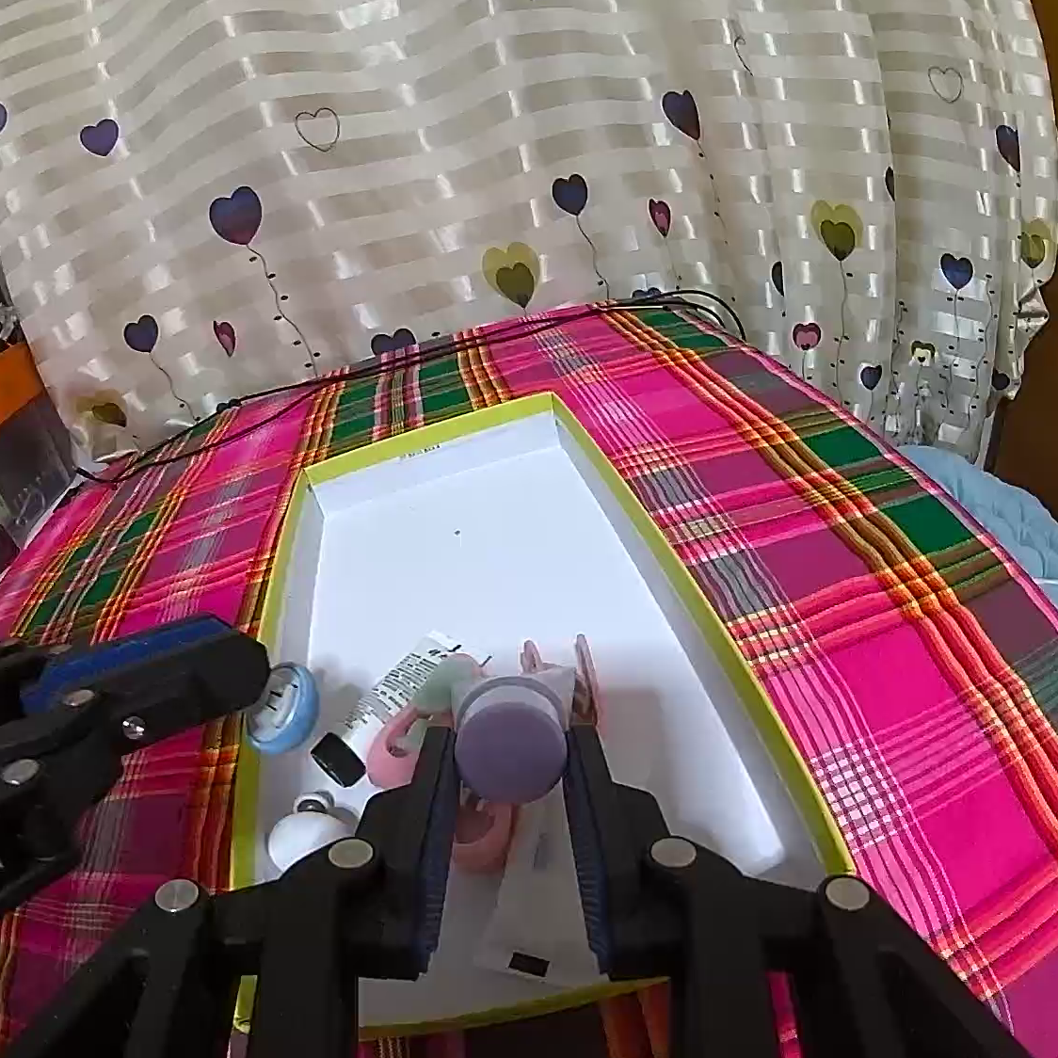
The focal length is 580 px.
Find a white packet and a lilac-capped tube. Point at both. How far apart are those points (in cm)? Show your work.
White packet: at (530, 926), depth ~ 13.6 cm
Lilac-capped tube: at (509, 740), depth ~ 11.2 cm
Difference across the image ~ 6.0 cm
Depth difference = 13.6 - 11.2 = 2.4 cm
Distance = sqrt(difference across the image**2 + depth difference**2) = sqrt(6.0**2 + 2.4**2) = 6.5 cm
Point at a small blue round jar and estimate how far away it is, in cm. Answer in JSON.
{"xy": [285, 705], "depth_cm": 15.4}
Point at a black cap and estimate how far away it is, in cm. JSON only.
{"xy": [338, 760], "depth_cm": 18.1}
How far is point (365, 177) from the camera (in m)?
0.463
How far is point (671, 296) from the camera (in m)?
0.516
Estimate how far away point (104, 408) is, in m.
0.553
